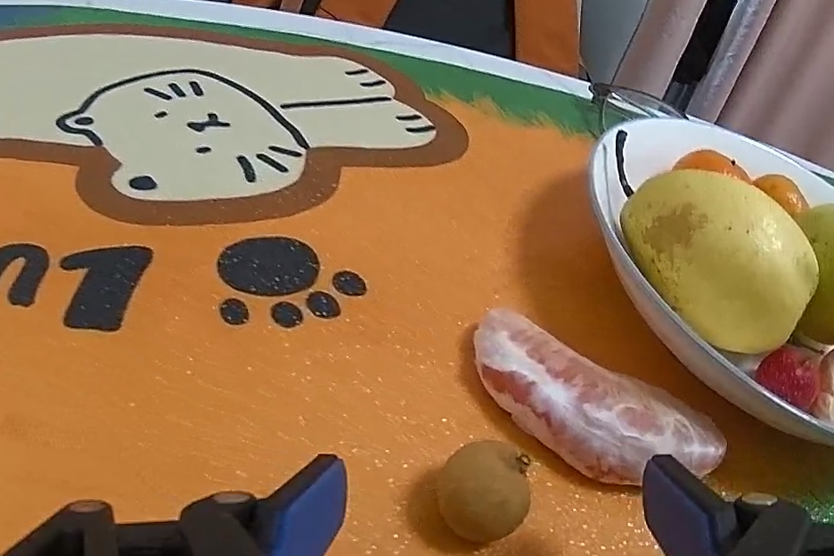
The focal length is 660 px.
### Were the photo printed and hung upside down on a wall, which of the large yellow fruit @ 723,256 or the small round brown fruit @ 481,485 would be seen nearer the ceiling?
the small round brown fruit

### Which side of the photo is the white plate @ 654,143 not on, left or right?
left

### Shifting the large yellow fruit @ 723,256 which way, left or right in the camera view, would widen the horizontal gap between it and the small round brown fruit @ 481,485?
right

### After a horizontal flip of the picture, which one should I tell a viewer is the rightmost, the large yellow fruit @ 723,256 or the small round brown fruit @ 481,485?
the small round brown fruit

